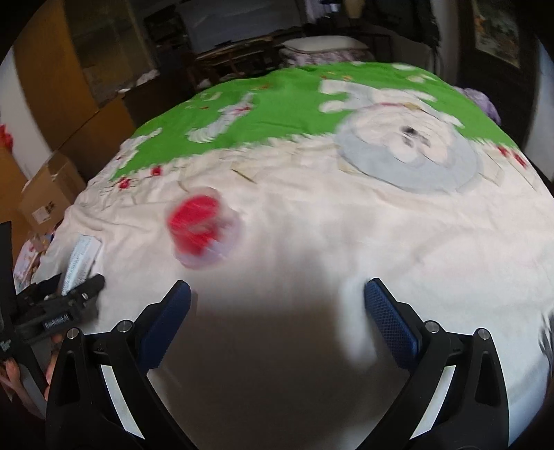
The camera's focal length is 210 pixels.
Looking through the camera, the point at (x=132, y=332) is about 2 inches away.
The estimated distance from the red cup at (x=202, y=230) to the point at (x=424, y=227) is 6 inches.
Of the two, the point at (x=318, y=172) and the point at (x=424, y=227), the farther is the point at (x=318, y=172).
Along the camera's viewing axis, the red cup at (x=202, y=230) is 5 inches out.
